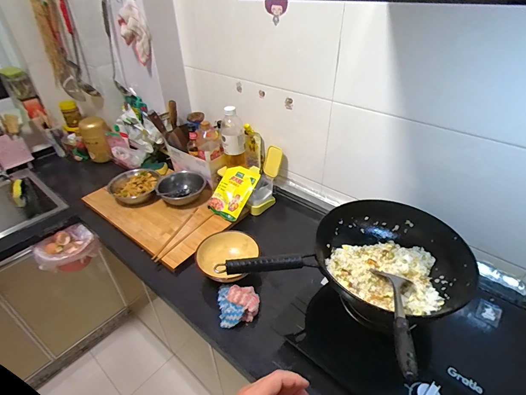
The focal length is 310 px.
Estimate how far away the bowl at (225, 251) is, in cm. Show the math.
Edge pixels: (195, 255), (259, 255)
Physical span: about 18.3 cm
Span in pixels = 259 - 195 = 64 px
Distance = focal length * physical span / span in pixels = 310 * 18.3 / 64 = 88.6 cm
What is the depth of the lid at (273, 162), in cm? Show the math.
Edge pixels: (276, 146), (269, 177)
Physical span: about 11.3 cm
Span in pixels = sqrt((276 - 269)^2 + (177 - 146)^2) = 32 px
Distance = focal length * physical span / span in pixels = 310 * 11.3 / 32 = 109.5 cm
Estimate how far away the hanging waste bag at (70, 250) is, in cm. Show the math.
Edge pixels: (38, 266), (97, 237)
Physical span: about 23.8 cm
Span in pixels = sqrt((97 - 38)^2 + (266 - 237)^2) = 66 px
Distance = focal length * physical span / span in pixels = 310 * 23.8 / 66 = 111.8 cm
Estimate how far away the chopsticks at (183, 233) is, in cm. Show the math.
Edge pixels: (152, 258), (208, 208)
Physical span: about 24.6 cm
Span in pixels = sqrt((208 - 152)^2 + (258 - 208)^2) = 75 px
Distance = focal length * physical span / span in pixels = 310 * 24.6 / 75 = 101.7 cm
